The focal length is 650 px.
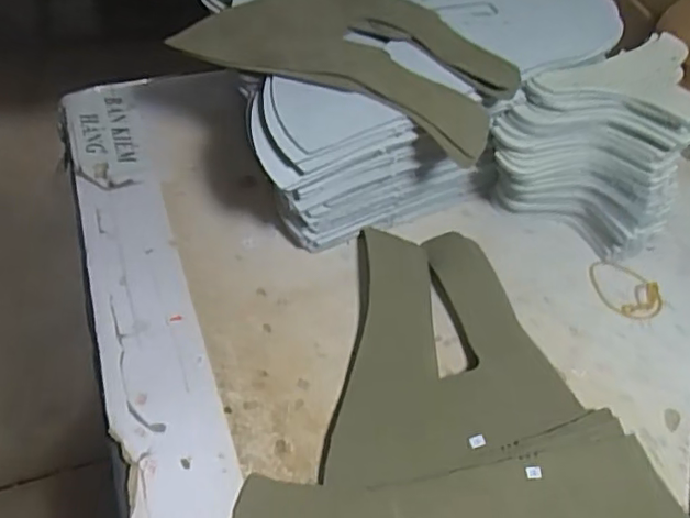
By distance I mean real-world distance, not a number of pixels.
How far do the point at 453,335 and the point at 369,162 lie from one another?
0.12 m

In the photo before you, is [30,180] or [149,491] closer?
[149,491]

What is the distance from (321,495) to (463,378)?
106 mm

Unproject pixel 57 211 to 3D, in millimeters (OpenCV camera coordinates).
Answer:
(-752, -124, 1686)

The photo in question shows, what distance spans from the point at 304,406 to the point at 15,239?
1.56m

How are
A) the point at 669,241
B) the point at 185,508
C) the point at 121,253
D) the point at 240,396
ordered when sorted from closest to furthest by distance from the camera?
the point at 185,508 → the point at 240,396 → the point at 121,253 → the point at 669,241

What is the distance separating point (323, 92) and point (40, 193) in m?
1.54

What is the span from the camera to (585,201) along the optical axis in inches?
17.72

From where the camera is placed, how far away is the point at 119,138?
492mm

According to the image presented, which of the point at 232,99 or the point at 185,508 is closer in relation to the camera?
the point at 185,508

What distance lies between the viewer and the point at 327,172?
0.36 m

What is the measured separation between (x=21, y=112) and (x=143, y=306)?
1.70m

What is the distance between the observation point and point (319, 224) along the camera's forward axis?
41.0cm

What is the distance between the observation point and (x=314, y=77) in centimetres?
36.8

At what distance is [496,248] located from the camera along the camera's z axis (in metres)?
0.45

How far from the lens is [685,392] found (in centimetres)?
39.2

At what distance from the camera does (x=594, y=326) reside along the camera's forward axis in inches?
16.55

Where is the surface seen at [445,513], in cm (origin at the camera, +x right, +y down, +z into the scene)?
(4.8, 12.0, 31.6)

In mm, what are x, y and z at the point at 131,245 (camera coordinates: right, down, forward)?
(-140, -9, 424)

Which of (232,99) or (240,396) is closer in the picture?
(240,396)

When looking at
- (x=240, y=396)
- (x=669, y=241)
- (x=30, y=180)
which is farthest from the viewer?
(x=30, y=180)

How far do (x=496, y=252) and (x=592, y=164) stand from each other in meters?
0.08

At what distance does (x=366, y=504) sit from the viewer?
31.4cm
